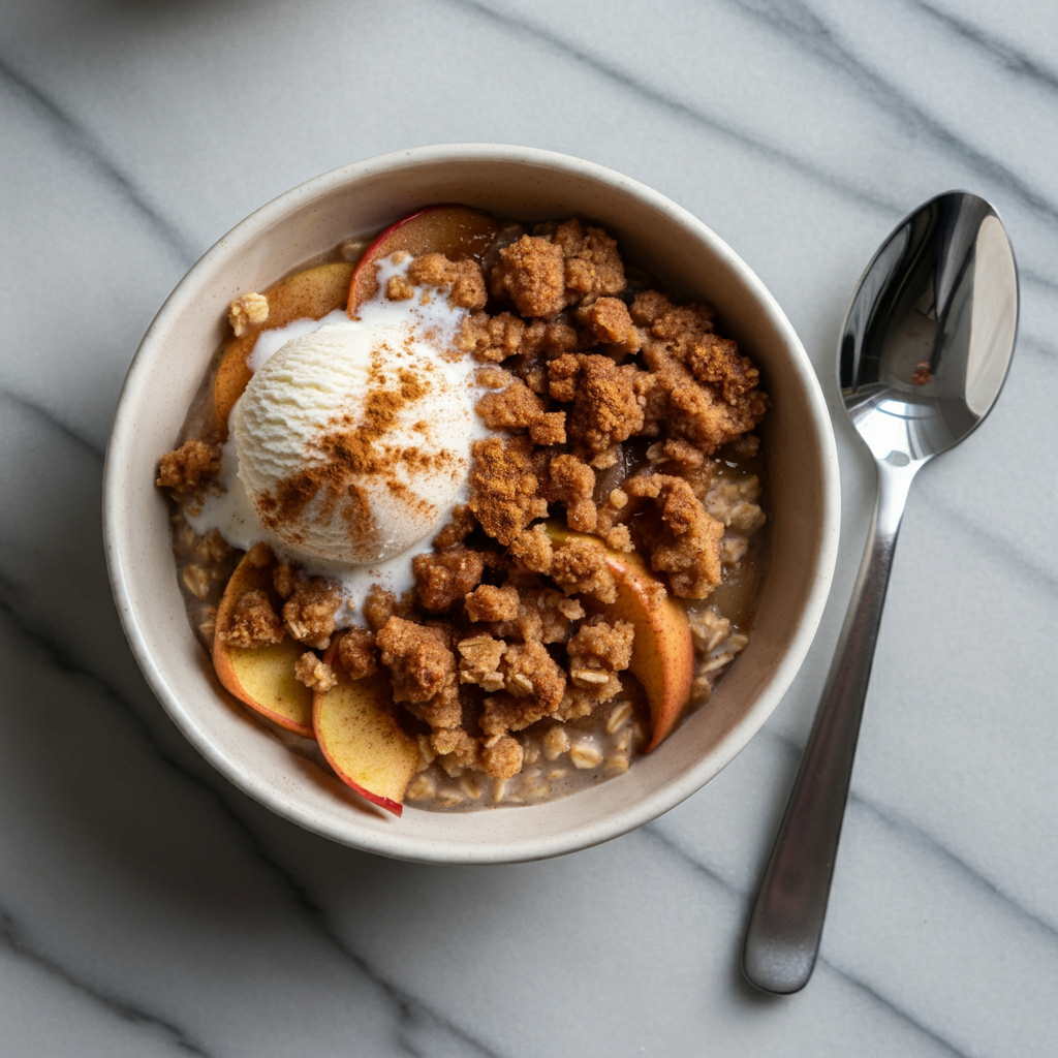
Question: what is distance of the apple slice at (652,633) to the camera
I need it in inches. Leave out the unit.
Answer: 11.3

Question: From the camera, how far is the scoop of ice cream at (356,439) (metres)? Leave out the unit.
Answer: 0.281

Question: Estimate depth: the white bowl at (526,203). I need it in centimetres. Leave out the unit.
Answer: 30.2

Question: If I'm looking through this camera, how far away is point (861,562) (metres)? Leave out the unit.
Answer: 0.325

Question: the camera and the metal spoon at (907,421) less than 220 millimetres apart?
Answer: No

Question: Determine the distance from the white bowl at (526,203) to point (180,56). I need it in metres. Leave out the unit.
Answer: 0.096

